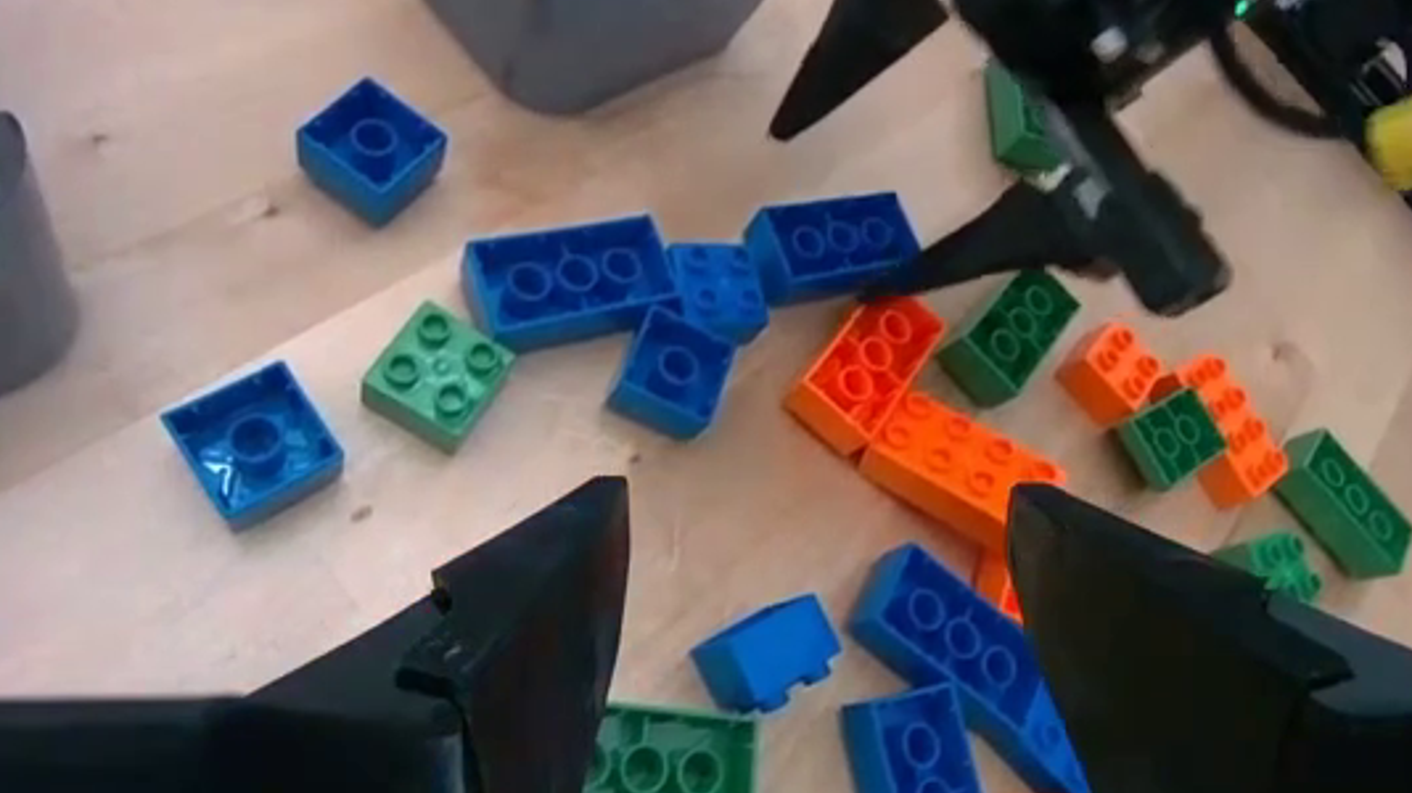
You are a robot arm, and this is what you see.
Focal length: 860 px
Input: If the wrist turned the camera toward the blue brick near (x=255, y=440), would it be turning left or right?
Output: left
Input: If the gripper were lined up over the blue four-stud block near (x=770, y=656) but meant to reach the blue brick near (x=255, y=440), which way should it shift in the image, left or right?
Output: left
Input: If a strip of tape covers one side edge of the picture far enough to hide the green block near (x=437, y=374) but not the blue four-stud block near (x=770, y=656), which edge is it on: right or left?
Output: left
Input: Where, right or left, would the green block near (x=437, y=374) be in a left-right mirrored copy of the picture?
Output: right
Input: If you slide a card upward over the picture from the bottom, which of the blue brick near (x=255, y=440) or the blue four-stud block near (x=770, y=656) disappears sooner?
Output: the blue four-stud block
